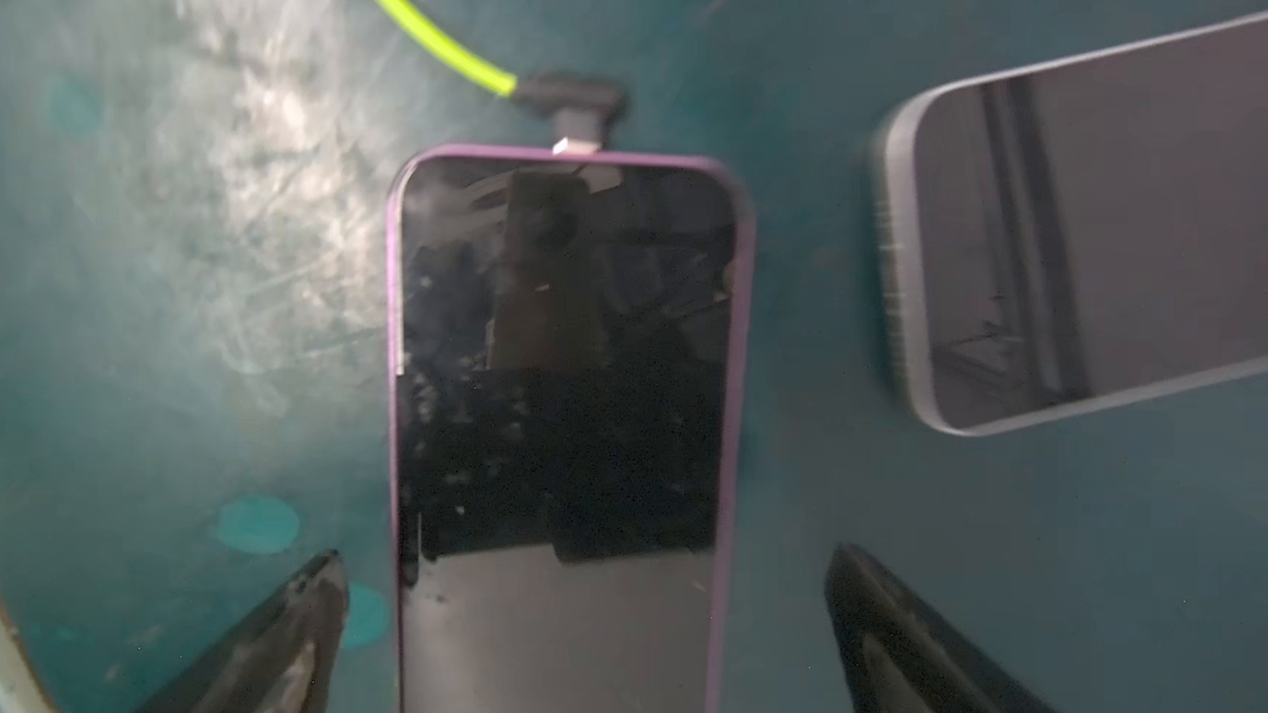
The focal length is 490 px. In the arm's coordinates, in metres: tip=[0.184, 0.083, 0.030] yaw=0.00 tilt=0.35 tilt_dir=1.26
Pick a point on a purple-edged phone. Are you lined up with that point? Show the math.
Purple-edged phone: at (568, 279)
Spot straight below the gripper: (573, 522)
Offset right in the picture ≈ 0.000 m
Offset up in the picture ≈ 0.053 m
Picture right, in the arm's axes = (cos(yaw), sin(yaw)) = (cos(0.00), sin(0.00)) = (1.000, 0.000)
Picture up, in the arm's axes = (-sin(yaw), cos(yaw)) = (0.000, 1.000)
Move = offset right · picture right + offset up · picture up = 0.000 · (1.000, 0.000) + 0.053 · (0.000, 1.000) = (0.000, 0.053) m
New position = tip + move = (0.184, 0.083) + (0.000, 0.053) = (0.184, 0.136) m
Distance to move = √(0.000² + 0.053²) = 0.053 m
Lined up (within 0.02 m)? 0.053 ≥ 0.02, so no
